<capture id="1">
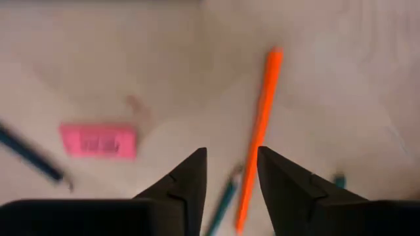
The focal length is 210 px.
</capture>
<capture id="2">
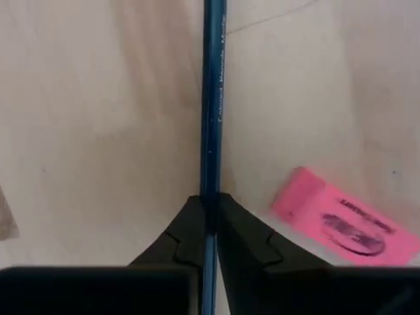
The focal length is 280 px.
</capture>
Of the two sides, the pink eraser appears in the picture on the right.
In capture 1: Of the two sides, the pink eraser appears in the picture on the left.
